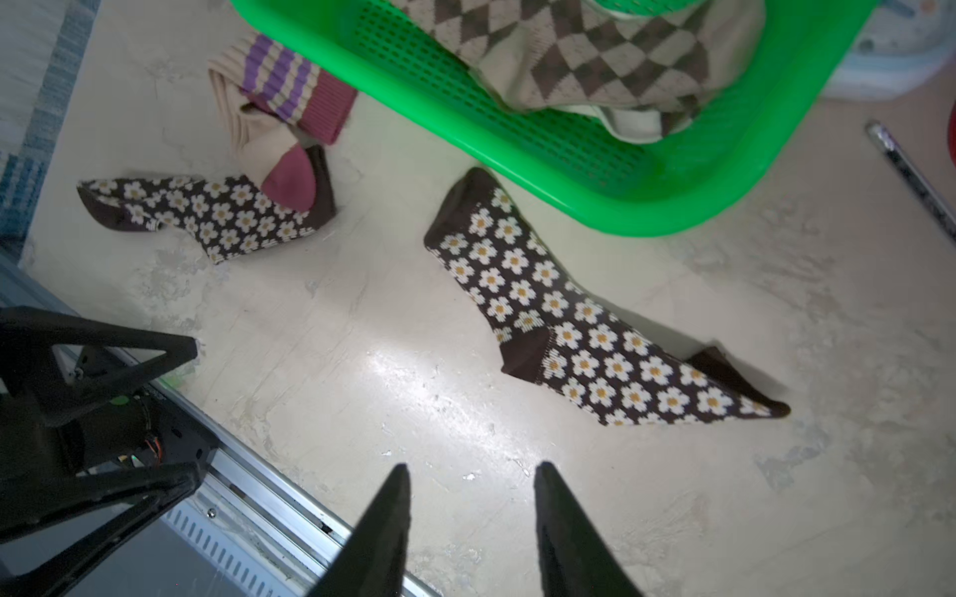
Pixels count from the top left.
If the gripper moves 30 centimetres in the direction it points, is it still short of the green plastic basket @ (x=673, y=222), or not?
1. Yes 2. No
2.
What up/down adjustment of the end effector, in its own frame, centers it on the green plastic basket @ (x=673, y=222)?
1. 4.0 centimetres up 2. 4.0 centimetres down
1.
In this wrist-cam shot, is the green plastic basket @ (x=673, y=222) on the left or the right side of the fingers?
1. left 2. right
2.
